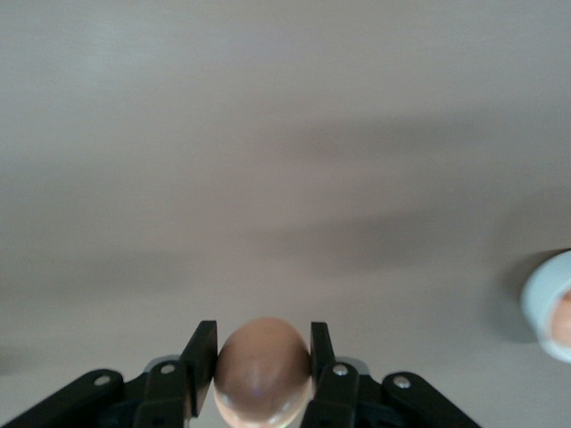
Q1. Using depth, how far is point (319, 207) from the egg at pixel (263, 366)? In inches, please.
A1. 7.9 in

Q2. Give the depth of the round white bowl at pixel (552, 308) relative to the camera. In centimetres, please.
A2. 32.5 cm

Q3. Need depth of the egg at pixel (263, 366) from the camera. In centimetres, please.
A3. 13.6 cm

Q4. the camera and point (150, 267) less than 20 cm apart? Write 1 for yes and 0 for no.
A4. 0

